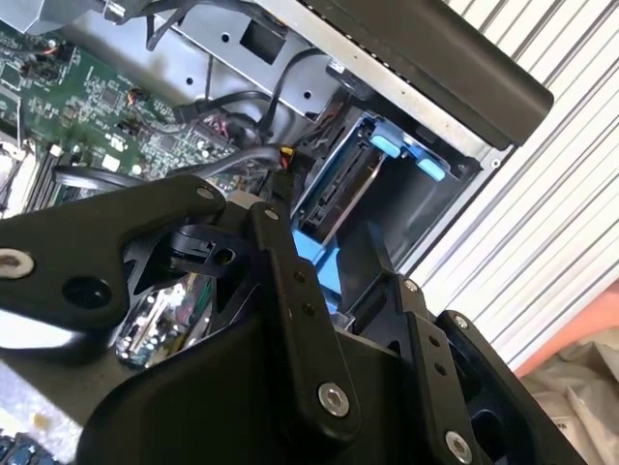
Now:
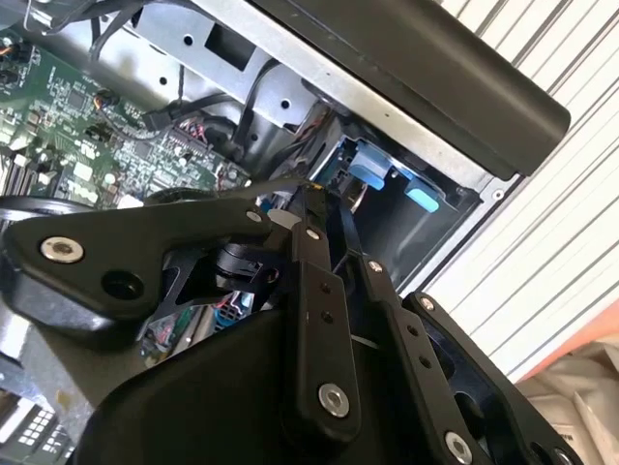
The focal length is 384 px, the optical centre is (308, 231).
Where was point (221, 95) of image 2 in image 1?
[242, 93]
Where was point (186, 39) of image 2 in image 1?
[223, 36]
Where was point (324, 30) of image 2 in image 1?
[353, 21]
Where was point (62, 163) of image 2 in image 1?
[92, 155]
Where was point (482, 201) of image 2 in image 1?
[482, 168]
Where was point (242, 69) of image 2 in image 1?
[271, 63]
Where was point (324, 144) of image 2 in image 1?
[343, 127]
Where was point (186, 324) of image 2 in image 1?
[205, 305]
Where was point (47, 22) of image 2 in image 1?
[121, 13]
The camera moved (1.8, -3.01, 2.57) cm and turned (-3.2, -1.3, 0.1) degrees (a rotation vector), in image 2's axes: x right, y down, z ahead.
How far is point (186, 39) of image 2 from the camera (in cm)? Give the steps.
Same point in image 1: (223, 36)
Lens distortion: small
Without the rotation = (223, 36) rotated by (3.2, 1.3, -0.1) degrees = (229, 9)
Parallax in x = 229 - 186 = 43 px
Pixels from centre = 229 - 308 = -79 px
Depth = (focal length * move right - pixels from centre * move ahead) / parallax = (384 * 1.8 - (-79) * 2.57) / 43 = (691.2 - (-203.03)) / 43 = 894.23 / 43 = 20.8 cm
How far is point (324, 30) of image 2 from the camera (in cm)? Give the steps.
Same point in image 1: (353, 21)
Lens distortion: small
Without the rotation = (353, 21) rotated by (3.2, 1.3, -0.1) degrees = (363, -9)
Parallax in x = 363 - 324 = 39 px
Pixels from centre = 363 - 308 = 55 px
Depth = (focal length * move right - pixels from centre * move ahead) / parallax = (384 * 1.8 - 55 * 2.57) / 39 = (691.2 - 141.35) / 39 = 549.85 / 39 = 14.1 cm
